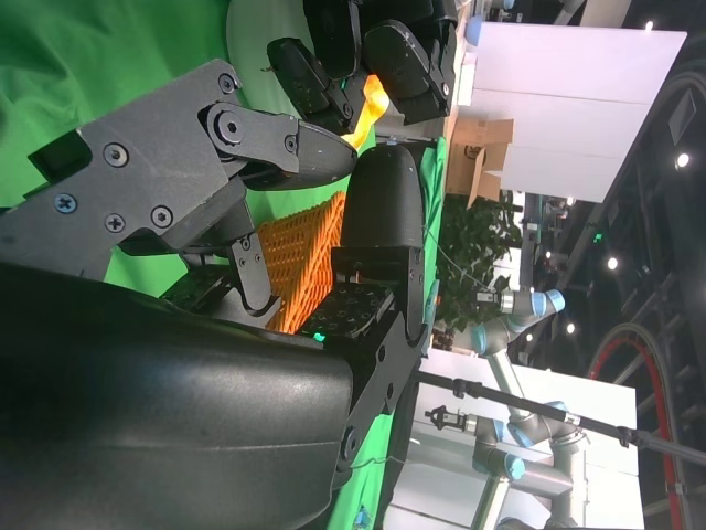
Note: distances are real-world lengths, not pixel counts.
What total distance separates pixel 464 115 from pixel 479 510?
80.47 inches

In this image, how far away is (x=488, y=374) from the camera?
2040 millimetres

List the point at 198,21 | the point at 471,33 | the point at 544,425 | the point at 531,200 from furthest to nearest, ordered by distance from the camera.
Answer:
1. the point at 531,200
2. the point at 471,33
3. the point at 544,425
4. the point at 198,21

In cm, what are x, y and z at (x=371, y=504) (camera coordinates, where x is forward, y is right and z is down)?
(103.5, 3.0, 58.5)

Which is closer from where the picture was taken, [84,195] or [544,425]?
[84,195]

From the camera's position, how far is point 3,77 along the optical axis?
7.28 inches

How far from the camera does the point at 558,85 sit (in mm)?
2275

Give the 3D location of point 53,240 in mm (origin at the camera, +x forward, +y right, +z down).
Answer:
(82, -59, -5)

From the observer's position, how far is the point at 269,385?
0.087 metres

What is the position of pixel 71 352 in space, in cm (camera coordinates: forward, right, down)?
(6.5, -4.4, 1.4)

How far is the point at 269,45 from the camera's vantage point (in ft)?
0.820

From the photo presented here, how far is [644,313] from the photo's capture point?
15.261 feet

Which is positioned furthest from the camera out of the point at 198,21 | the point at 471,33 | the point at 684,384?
the point at 684,384

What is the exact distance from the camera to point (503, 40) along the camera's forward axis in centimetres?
218.8

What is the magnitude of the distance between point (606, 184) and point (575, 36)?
95.9 cm

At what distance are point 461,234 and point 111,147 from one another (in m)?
4.582

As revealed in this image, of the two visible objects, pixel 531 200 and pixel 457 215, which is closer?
pixel 457 215

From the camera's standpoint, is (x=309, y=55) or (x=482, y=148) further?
(x=482, y=148)

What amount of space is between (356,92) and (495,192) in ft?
7.918

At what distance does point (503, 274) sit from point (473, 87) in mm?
2879

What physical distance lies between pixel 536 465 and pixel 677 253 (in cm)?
359.0

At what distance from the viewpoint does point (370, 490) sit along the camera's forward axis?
1.001m

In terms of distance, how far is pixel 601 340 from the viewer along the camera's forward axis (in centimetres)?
528.6
